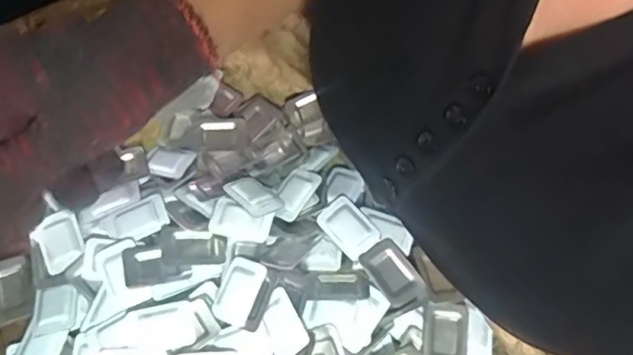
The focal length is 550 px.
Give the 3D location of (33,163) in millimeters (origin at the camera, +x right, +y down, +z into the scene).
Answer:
(-140, -7, 273)

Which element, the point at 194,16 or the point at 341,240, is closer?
the point at 194,16

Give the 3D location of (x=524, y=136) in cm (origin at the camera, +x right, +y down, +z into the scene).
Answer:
(9.0, -1.8, 23.9)

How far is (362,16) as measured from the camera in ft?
0.908

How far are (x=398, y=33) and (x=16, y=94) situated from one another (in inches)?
7.26

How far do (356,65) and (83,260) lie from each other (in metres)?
0.213

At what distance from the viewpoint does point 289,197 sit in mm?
373

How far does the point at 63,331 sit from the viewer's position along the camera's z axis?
33.8 cm

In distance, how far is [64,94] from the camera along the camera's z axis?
267 mm

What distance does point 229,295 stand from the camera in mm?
348

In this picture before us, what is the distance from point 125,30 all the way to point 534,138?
204 millimetres

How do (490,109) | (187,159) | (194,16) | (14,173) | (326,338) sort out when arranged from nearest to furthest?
(490,109)
(14,173)
(194,16)
(326,338)
(187,159)

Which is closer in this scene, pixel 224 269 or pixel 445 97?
pixel 445 97

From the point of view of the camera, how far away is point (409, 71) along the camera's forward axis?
10.58 inches

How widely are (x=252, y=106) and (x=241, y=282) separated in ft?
0.463

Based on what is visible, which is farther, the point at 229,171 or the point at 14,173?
the point at 229,171

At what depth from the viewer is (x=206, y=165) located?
15.46 inches

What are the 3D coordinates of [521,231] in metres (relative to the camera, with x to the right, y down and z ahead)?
(0.093, 0.025, 0.251)

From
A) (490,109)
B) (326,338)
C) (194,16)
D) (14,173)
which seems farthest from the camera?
(326,338)

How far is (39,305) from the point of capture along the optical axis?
345 millimetres

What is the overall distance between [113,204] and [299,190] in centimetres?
12.5

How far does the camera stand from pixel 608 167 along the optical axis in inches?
8.48

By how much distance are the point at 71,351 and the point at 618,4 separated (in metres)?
0.339
